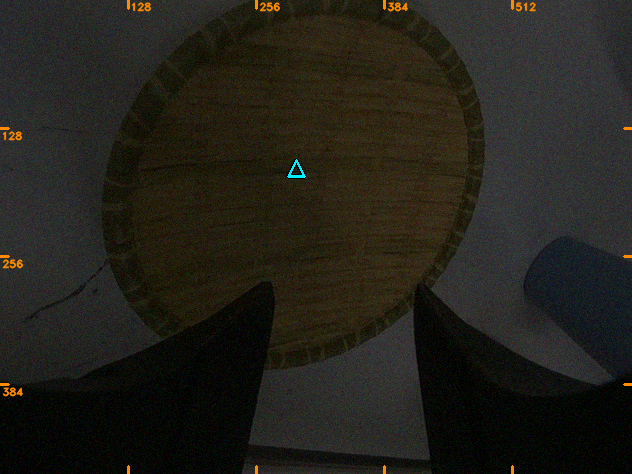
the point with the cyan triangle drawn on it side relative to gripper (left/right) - Left.
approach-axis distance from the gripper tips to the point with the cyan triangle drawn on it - 6.4 cm.
